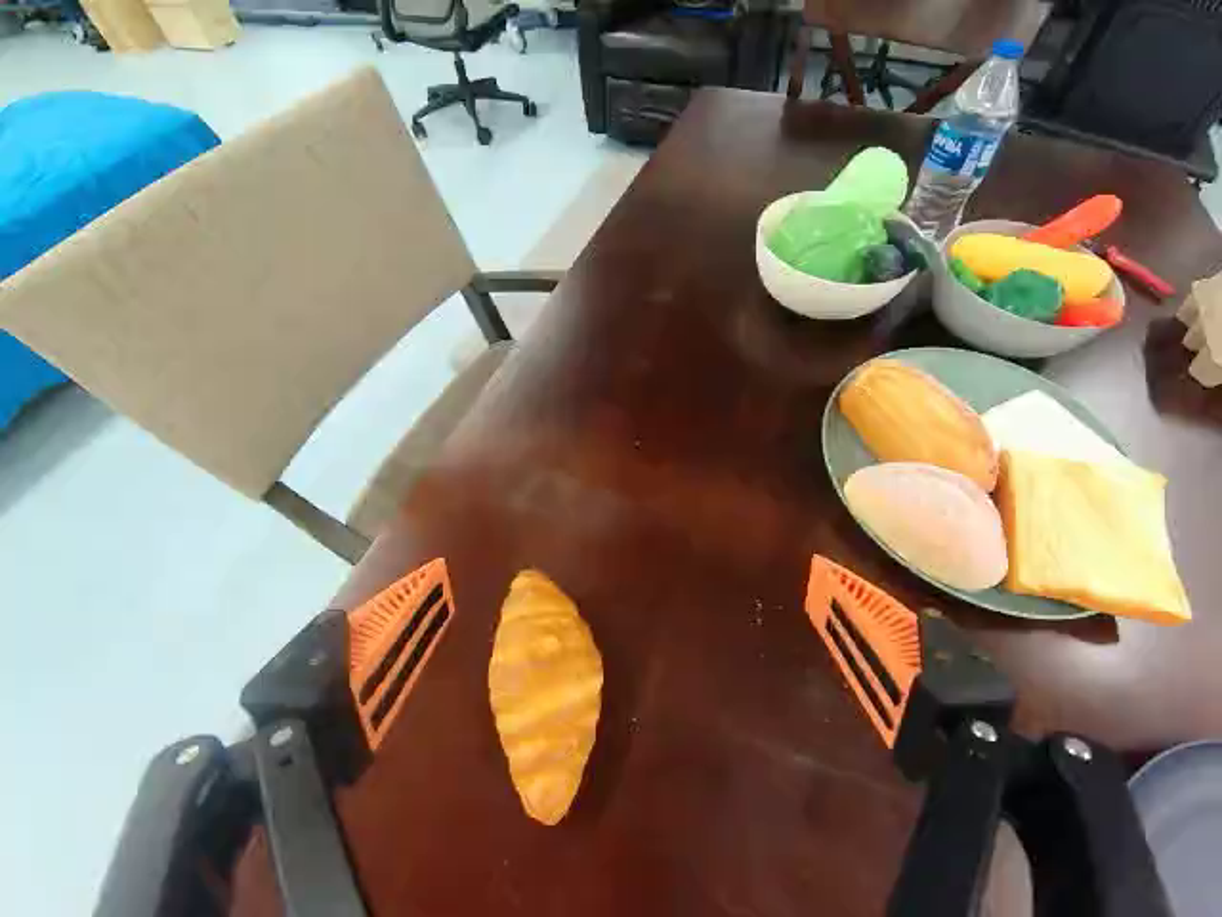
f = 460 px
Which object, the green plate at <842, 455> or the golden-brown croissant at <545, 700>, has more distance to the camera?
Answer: The green plate.
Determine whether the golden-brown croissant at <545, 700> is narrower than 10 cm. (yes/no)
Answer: Yes.
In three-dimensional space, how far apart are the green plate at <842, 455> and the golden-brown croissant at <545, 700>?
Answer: 30 cm.
